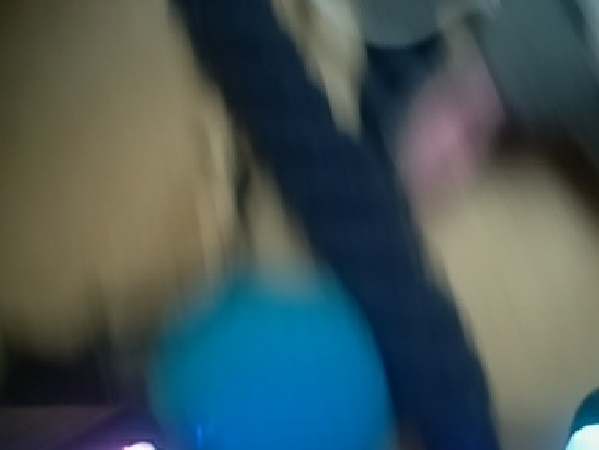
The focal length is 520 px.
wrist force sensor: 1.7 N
(1) Can you tell me whether the point at (256,444) or the point at (36,149) is closer to the camera? Use a full sentence.
Solution: Between the point at (256,444) and the point at (36,149), the one closer to the camera is the point at (256,444).
(2) Okay, how far behind the point at (325,323) does the point at (182,154) sit, in meters? Use a full sentence.
Solution: Relative to the point at (325,323), the point at (182,154) is further back by 0.031 meters.
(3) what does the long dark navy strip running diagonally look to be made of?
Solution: Looks like fabric, but the blur makes it hard to be sure.
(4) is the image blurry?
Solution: yes, very blurry
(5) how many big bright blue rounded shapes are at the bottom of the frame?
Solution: one
(6) Depth of the spot at pixel (272,400) from the viewer, in meters? Use a full sentence.
Solution: The distance between the lens and the spot at pixel (272,400) is 0.075 meters.
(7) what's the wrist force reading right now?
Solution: 1.7 N
